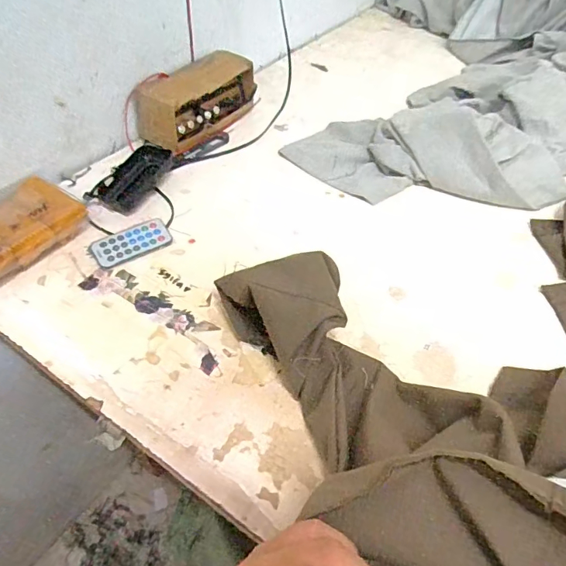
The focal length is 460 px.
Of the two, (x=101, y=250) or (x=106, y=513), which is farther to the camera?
(x=106, y=513)

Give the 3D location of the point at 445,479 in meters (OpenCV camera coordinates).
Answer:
(0.081, 0.098, 0.229)

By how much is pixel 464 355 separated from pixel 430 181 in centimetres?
25.8

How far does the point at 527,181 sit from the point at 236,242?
38.9 cm

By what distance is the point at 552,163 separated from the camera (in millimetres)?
617

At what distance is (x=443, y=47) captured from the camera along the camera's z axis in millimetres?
899

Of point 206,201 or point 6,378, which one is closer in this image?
point 206,201

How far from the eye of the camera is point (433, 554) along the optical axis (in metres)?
0.22

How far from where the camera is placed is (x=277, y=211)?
0.58 metres

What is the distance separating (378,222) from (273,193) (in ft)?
0.47

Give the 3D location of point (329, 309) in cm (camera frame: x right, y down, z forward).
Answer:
(4.0, 2.3, 38.8)

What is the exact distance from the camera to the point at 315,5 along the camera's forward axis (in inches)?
34.90

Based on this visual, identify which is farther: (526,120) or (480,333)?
(526,120)

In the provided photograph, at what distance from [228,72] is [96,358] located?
1.473ft

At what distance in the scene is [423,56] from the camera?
2.886ft

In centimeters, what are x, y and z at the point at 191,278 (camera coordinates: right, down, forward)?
(-9.9, -0.5, 49.3)

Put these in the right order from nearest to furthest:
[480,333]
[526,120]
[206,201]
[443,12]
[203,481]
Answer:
[203,481], [480,333], [206,201], [526,120], [443,12]

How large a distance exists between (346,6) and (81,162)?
70.0cm

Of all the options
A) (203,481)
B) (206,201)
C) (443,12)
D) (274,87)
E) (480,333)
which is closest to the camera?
(203,481)

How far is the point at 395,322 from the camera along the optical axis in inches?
18.51

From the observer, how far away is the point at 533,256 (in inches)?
20.81

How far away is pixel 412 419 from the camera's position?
36.1 cm

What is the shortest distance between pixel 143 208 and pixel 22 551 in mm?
805
